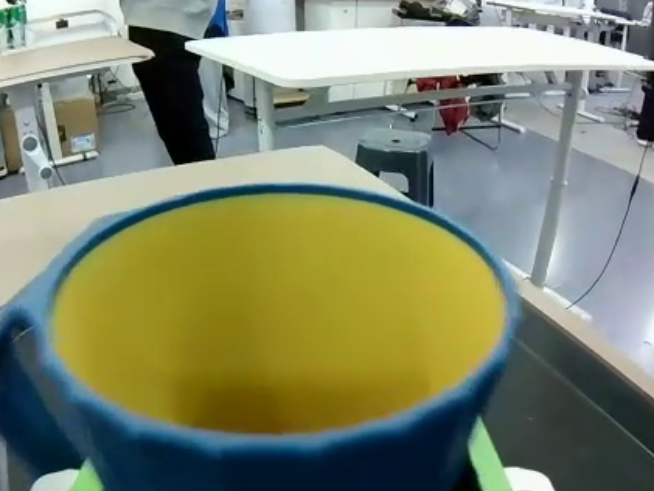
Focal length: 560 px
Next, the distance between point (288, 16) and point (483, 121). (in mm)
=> 1425 millimeters.
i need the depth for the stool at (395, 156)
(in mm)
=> 1933 millimeters.
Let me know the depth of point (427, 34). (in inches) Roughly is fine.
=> 54 inches.
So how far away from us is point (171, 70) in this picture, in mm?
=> 1443 millimeters.
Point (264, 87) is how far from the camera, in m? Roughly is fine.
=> 1.06 meters.
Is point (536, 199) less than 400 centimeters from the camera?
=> Yes.
